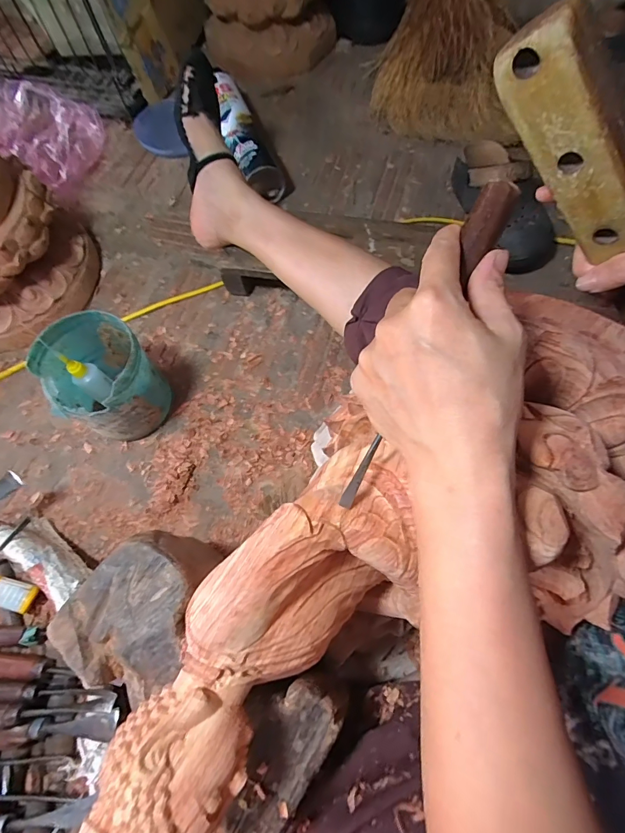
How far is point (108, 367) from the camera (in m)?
0.409
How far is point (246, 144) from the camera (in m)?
0.605
